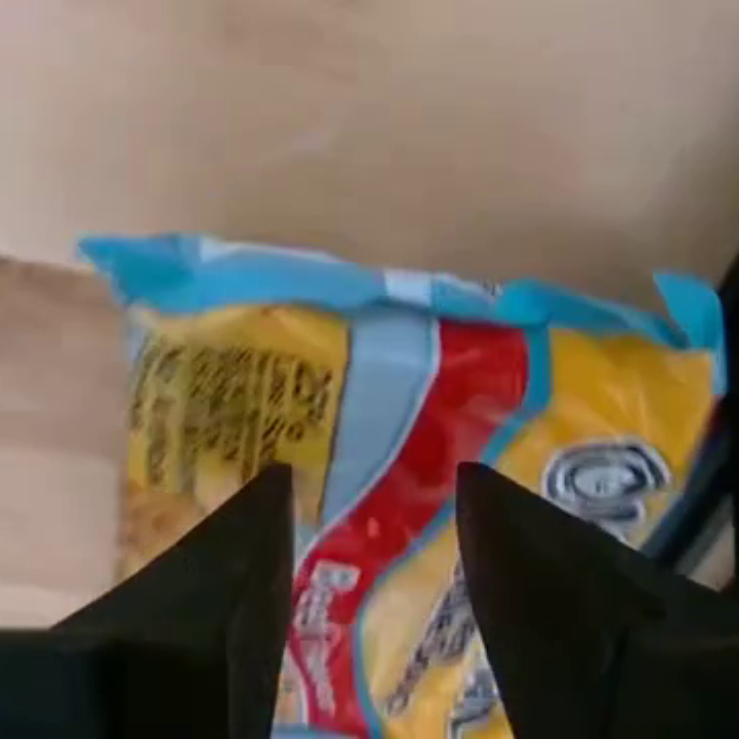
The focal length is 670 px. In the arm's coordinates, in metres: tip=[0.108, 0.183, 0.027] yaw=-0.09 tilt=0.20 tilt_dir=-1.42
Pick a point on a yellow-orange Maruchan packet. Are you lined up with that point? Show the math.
Yellow-orange Maruchan packet: at (286, 391)
Going straight down, the gripper lands at: (381, 464)
Gap right in the picture: about -0.015 m
Gap up in the picture: about 0.015 m
Picture right, in the arm's axes = (cos(yaw), sin(yaw)) = (cos(-0.09), sin(-0.09)) = (0.996, -0.090)
Picture up, in the arm's axes = (-sin(yaw), cos(yaw)) = (0.090, 0.996)
Move = gap right * picture right + gap up * picture up = -0.015 * (0.996, -0.090) + 0.015 * (0.090, 0.996) = (-0.014, 0.016) m
Goal = tip + move = (0.108, 0.183) + (-0.014, 0.016) = (0.094, 0.199) m
Distance to move = sqrt((-0.014)^2 + 0.016^2) = 0.021 m
Lined up (within 0.02 m)? 0.021 >= 0.02, so no
